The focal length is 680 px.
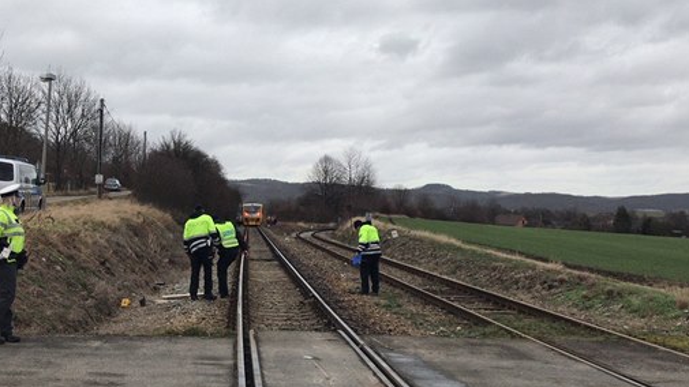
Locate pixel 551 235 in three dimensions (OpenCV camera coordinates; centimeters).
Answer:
(1598, 322, 5334)

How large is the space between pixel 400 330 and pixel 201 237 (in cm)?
536

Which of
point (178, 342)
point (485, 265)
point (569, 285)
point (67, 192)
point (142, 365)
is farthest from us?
point (67, 192)

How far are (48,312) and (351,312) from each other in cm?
595

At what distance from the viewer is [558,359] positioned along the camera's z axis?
31.4 ft

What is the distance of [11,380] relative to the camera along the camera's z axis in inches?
259

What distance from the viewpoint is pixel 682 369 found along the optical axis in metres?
9.25

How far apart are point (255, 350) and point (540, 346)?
4.46 metres

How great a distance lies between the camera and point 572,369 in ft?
29.0

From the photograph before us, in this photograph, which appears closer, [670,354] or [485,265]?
[670,354]

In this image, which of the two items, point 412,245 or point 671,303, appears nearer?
point 671,303

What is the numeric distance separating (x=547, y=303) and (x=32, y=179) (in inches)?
678

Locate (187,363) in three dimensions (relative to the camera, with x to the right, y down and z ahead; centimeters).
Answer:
(-183, 198, 789)

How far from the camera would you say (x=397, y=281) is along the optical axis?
20.3 m

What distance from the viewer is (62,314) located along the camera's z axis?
11554 millimetres

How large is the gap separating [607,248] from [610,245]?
3.19 meters

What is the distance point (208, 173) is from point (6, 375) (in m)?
68.0

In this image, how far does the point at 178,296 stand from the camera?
1644 centimetres

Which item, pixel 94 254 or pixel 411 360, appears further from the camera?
pixel 94 254

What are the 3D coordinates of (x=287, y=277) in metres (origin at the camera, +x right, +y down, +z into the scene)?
(-1.87, 2.73, 22.18)

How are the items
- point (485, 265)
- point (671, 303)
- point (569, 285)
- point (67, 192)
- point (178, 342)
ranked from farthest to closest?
point (67, 192) → point (485, 265) → point (569, 285) → point (671, 303) → point (178, 342)

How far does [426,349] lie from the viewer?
983cm

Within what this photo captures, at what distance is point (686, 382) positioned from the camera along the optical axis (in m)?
8.47
